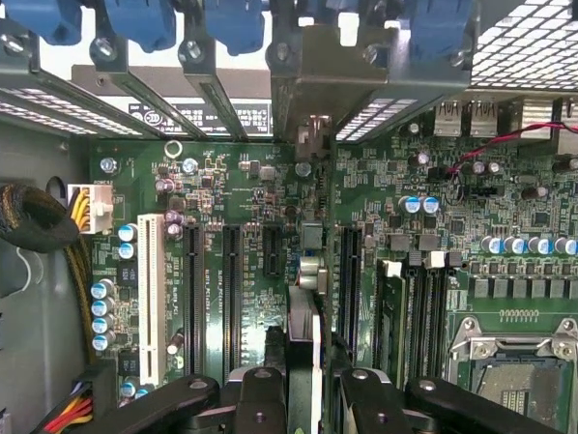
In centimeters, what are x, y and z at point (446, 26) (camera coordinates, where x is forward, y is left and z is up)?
(7.7, -3.2, 3.8)

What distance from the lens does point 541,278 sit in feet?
0.667

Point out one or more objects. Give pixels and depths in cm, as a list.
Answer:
- CPU socket (519, 372): 20.7 cm
- blue retaining clips (234, 19): 7.8 cm
- gpu (303, 353): 13.0 cm

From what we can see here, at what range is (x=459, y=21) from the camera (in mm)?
77

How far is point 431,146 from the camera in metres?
0.199

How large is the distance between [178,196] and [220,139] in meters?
0.037

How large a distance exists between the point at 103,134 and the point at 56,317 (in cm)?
9.0

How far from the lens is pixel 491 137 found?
0.611ft

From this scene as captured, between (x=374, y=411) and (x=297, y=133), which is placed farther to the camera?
(x=297, y=133)

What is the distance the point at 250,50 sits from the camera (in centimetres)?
8.4

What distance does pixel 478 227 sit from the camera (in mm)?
203

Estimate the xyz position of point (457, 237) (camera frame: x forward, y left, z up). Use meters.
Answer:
(0.203, -0.090, -0.011)

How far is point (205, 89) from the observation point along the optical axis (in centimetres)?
10.2

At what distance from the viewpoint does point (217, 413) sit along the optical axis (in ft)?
0.314

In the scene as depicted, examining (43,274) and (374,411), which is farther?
(43,274)

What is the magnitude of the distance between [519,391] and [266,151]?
0.630ft

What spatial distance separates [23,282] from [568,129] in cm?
22.0

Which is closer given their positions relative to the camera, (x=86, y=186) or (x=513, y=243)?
(x=86, y=186)
